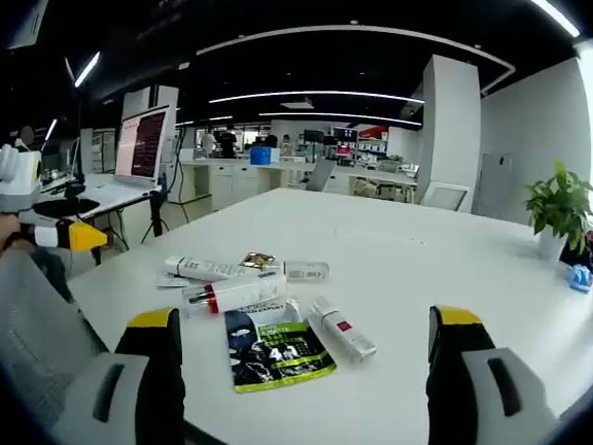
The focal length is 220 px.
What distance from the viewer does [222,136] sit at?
4.676m

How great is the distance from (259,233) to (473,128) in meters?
2.821

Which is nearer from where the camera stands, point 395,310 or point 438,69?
point 395,310

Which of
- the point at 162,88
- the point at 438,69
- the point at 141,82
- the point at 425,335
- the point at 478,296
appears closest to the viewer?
the point at 425,335

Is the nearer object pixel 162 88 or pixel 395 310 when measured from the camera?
pixel 395 310

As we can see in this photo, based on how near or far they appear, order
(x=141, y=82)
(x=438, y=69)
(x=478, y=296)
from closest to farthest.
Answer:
(x=478, y=296)
(x=141, y=82)
(x=438, y=69)

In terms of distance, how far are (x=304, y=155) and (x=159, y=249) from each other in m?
5.476

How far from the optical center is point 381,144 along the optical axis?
16.401ft

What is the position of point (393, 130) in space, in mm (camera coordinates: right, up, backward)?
(2516, 2381, -4864)

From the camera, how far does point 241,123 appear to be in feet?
16.835

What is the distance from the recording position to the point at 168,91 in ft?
11.426

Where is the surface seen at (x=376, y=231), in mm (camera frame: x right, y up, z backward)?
(252, -29, -656)

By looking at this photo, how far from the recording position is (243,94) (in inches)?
180.77

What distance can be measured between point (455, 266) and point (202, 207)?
11.540 feet

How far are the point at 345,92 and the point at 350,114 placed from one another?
0.879 m

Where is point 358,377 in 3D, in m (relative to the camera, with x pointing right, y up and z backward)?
(0.069, -0.179, -0.195)

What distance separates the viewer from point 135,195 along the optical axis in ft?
1.444

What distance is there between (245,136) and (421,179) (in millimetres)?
4360

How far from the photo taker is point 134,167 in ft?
1.739

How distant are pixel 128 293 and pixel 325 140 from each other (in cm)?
556.8

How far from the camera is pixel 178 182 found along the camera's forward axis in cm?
330.8

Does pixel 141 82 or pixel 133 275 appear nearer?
pixel 133 275

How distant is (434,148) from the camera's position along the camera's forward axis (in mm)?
2118
